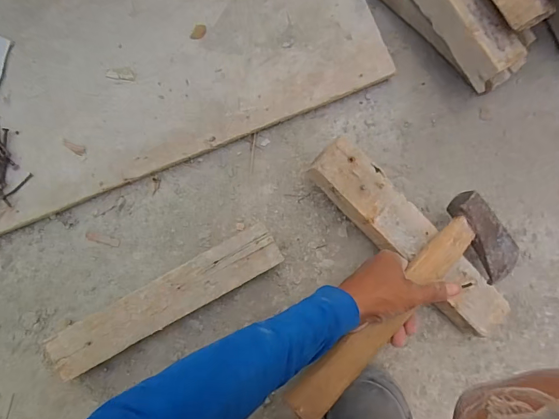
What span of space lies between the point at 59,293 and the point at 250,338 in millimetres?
291

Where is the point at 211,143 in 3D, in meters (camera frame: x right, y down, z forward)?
(-0.092, -0.087, 0.501)

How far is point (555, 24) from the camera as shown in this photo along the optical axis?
1.974 ft

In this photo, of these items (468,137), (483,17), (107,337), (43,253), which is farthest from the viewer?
(468,137)

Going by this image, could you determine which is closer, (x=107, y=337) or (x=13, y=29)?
(x=107, y=337)

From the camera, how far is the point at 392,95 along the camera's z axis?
0.57 meters

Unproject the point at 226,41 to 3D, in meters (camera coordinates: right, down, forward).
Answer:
(-0.074, -0.223, 0.523)

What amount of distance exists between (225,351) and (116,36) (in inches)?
17.24

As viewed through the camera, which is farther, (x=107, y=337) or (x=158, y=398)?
(x=107, y=337)

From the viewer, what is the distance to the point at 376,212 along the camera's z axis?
469 millimetres

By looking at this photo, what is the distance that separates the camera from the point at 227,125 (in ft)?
1.66

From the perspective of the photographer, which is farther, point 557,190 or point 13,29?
point 557,190

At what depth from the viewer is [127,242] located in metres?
0.48

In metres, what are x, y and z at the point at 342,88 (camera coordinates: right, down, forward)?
(0.080, -0.159, 0.532)

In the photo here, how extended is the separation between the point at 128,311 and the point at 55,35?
0.38m

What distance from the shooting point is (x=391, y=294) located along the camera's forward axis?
1.288 ft

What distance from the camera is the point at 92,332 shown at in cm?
41.4

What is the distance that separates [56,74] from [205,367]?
1.417 feet

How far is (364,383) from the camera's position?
1.497ft

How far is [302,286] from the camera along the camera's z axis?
1.647 feet

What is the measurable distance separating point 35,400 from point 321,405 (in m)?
0.36

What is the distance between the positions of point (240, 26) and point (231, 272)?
332 mm

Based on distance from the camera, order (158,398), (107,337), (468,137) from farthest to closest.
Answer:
(468,137) > (107,337) > (158,398)
